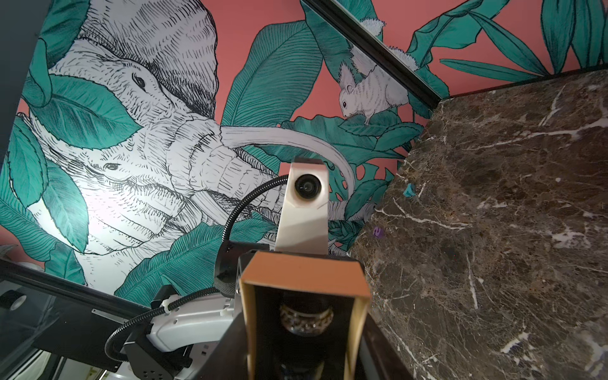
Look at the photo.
the surface at 184,32 depth (from camera) - 50 cm
farthest of the surface at 187,129 and the surface at 450,146 - the surface at 187,129
camera range to the surface at 248,278 - 8 cm
the surface at 242,90 observed depth - 56 cm
the surface at 430,234 depth (from camera) - 44 cm
distance from camera to the surface at 84,277 - 66 cm
the surface at 248,278 to the surface at 242,90 dist - 57 cm
